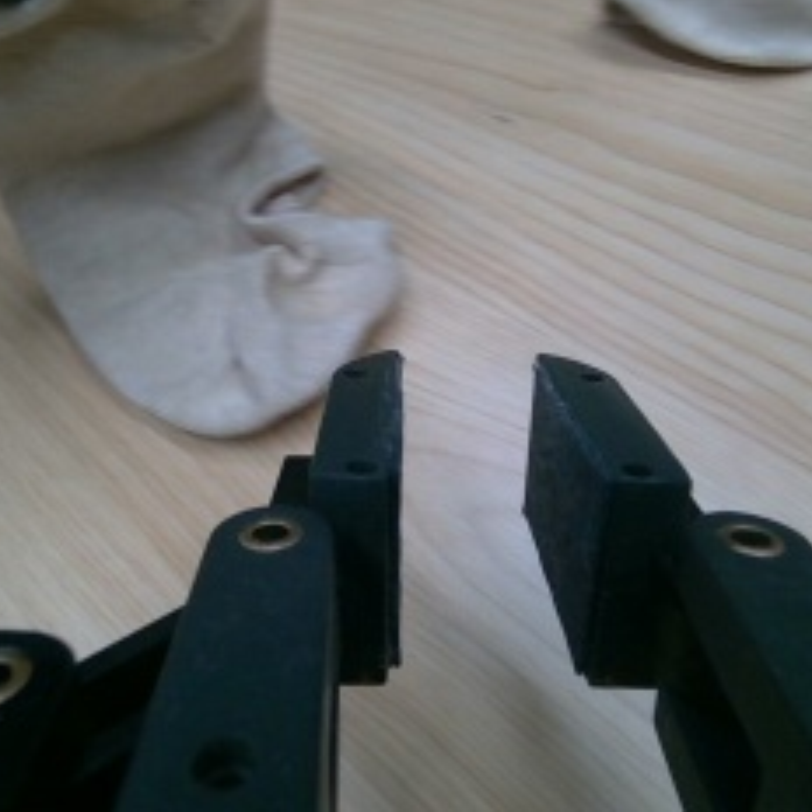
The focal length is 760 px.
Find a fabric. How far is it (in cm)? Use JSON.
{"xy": [222, 288], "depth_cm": 19.3}
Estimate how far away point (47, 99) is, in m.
0.189
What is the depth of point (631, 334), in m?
0.164
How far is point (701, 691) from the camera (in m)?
0.070
